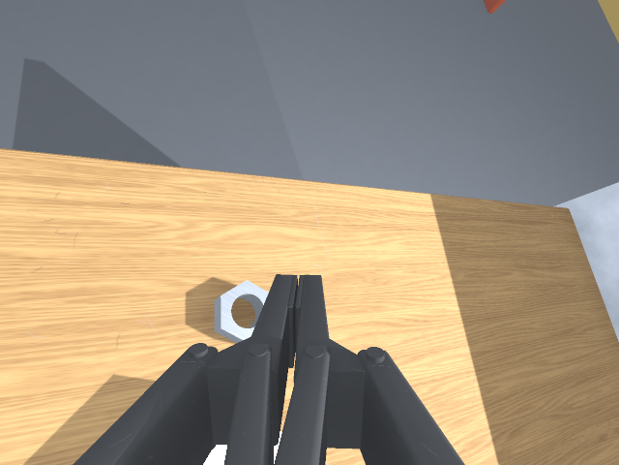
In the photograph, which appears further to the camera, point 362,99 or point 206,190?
point 362,99

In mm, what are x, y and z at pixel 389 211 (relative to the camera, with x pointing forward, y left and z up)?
(374, -84, 22)

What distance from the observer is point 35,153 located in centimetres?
23.9

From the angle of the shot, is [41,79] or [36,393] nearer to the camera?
[36,393]

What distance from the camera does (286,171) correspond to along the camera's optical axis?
121.9cm

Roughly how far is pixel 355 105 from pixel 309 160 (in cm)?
40.0

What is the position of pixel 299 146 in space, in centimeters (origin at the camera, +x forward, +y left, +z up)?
(128.1, 3.7, 31.0)

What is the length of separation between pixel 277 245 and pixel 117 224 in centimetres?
12.1

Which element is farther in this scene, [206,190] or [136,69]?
[136,69]

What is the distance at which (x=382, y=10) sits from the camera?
1830mm

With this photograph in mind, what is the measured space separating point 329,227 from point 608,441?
0.426 meters

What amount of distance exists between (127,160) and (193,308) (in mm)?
882

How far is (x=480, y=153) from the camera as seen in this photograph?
181.3cm

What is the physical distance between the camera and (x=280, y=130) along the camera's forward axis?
49.88 inches

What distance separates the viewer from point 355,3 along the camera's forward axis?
1.738 meters

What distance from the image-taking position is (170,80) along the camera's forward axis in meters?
1.127

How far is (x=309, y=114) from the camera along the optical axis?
1.356 metres

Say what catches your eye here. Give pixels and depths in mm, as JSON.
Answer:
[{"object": "nut", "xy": [224, 306], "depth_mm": 244}]
